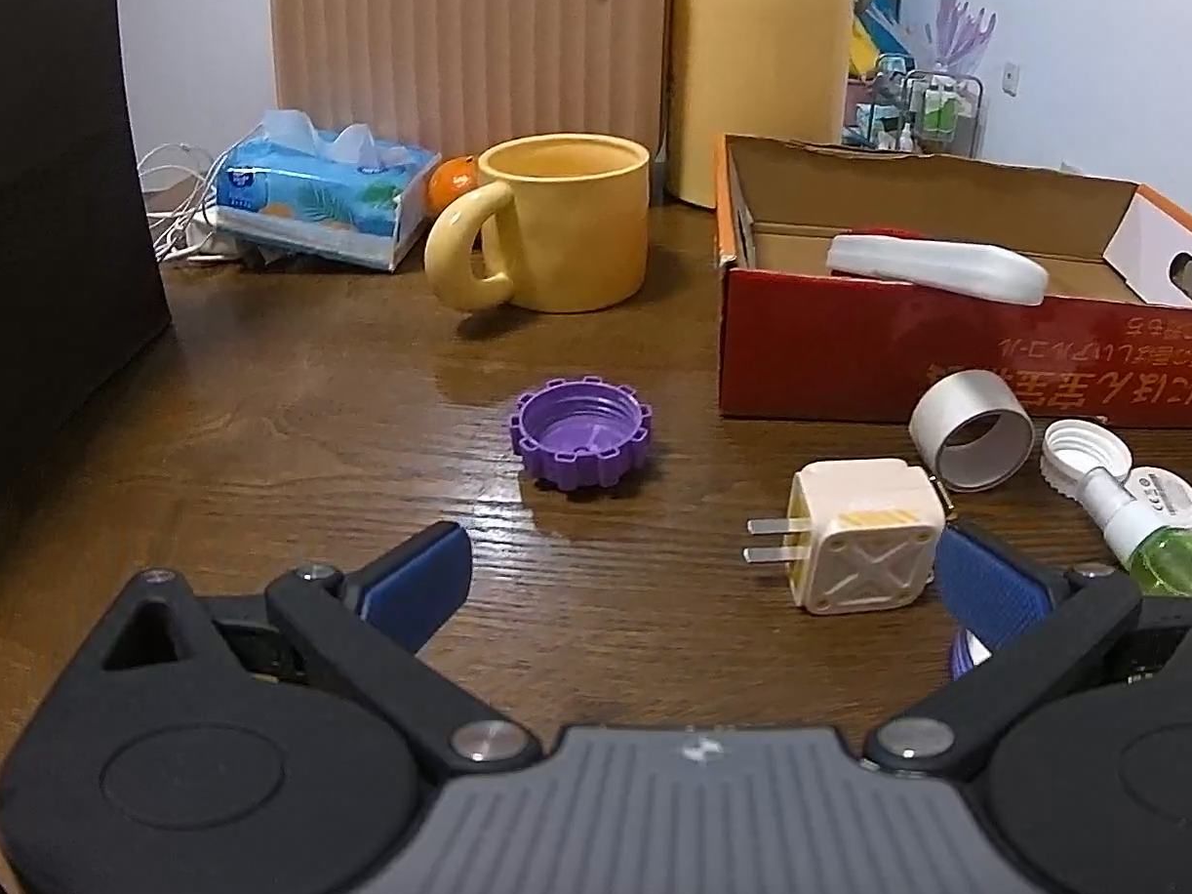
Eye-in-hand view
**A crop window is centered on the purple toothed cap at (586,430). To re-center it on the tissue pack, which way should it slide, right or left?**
left

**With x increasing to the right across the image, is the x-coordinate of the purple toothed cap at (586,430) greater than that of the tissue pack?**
yes

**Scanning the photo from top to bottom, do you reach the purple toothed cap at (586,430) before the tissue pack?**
no

